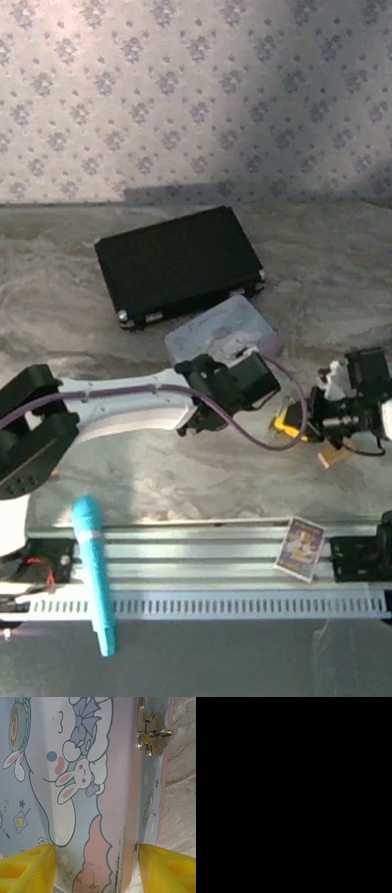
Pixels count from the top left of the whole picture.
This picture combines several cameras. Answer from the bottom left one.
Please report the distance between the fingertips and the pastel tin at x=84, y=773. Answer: 1.7 in.
